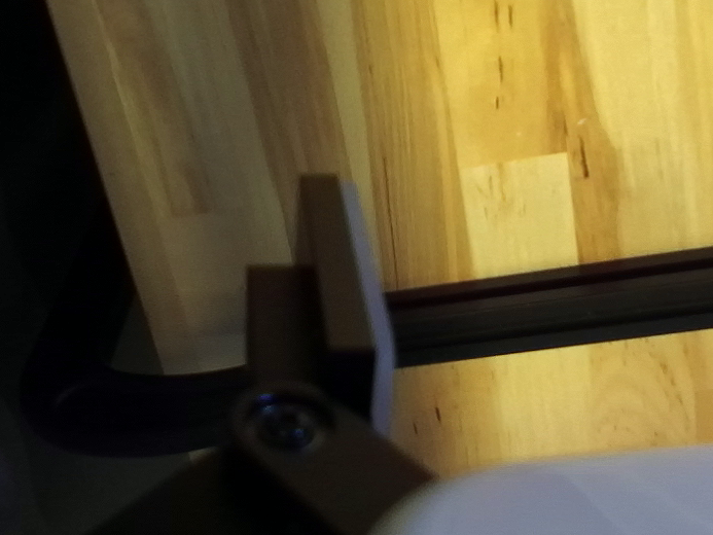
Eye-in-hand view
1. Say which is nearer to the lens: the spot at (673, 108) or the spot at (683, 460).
the spot at (683, 460)
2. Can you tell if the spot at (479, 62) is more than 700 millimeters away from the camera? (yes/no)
no
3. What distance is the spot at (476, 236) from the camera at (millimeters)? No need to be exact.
roughly 381 millimeters
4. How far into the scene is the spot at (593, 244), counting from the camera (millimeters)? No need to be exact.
roughly 383 millimeters
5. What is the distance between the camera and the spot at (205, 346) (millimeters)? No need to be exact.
roughly 402 millimeters
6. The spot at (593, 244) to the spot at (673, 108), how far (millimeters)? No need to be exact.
roughly 52 millimeters
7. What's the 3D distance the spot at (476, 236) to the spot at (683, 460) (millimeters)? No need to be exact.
roughly 300 millimeters
